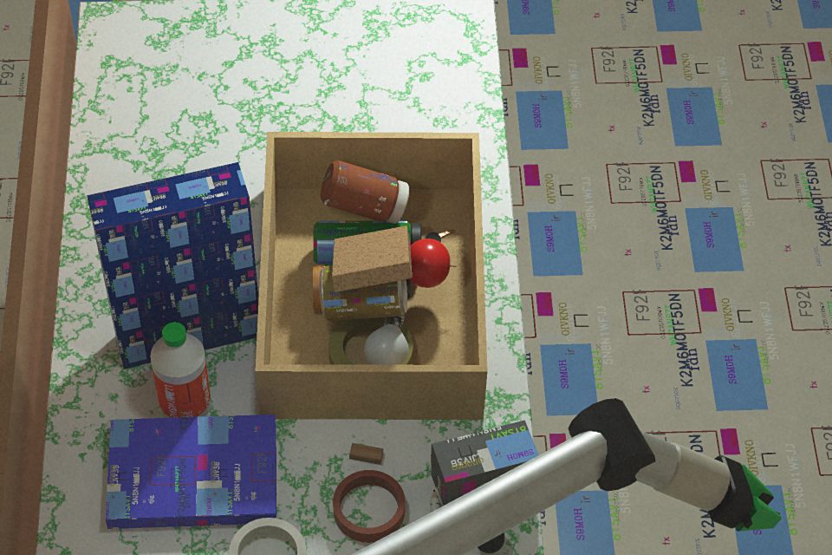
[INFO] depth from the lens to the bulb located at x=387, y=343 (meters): 2.52
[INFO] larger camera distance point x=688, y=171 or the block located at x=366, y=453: point x=688, y=171
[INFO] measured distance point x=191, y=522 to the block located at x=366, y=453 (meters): 0.24
